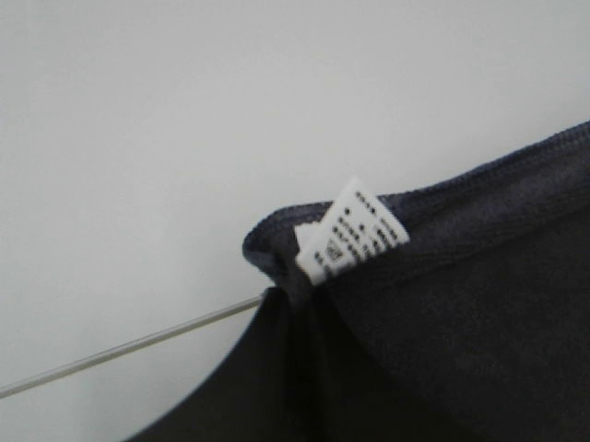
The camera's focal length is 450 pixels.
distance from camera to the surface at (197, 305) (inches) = 8.8
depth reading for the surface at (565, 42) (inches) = 14.9
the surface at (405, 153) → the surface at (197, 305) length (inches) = 6.4
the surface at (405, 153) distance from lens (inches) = 11.6
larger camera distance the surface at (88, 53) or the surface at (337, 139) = surface at (88, 53)
